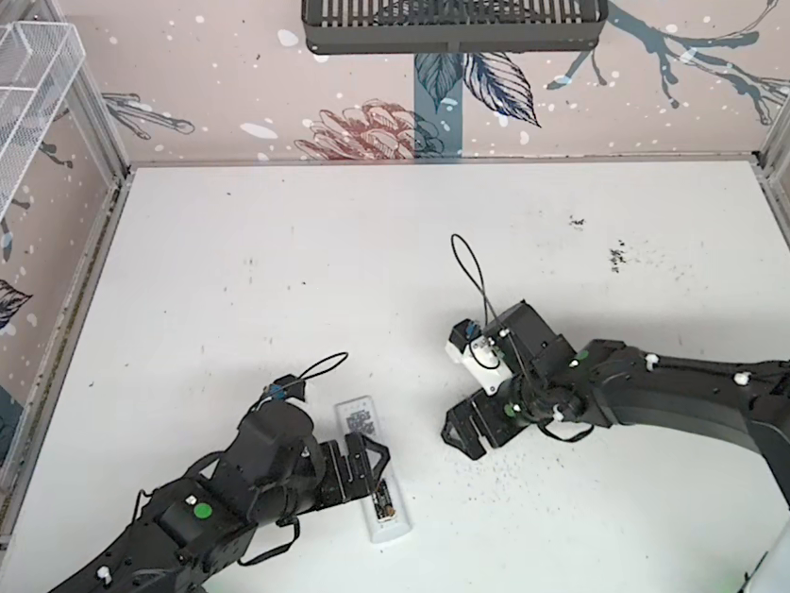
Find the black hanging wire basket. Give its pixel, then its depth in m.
(351, 0), 0.979 m
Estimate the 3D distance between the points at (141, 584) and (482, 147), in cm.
92.0
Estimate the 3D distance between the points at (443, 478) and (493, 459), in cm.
7.1
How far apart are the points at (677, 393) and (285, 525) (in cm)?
41.2
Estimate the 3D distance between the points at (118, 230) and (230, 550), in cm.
71.9
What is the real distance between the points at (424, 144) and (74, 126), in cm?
61.3
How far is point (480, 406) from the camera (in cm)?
80.9
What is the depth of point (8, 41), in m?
0.924
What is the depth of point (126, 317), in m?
1.049
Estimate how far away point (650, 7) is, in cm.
106.3
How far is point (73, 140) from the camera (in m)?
1.186
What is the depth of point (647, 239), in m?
1.122
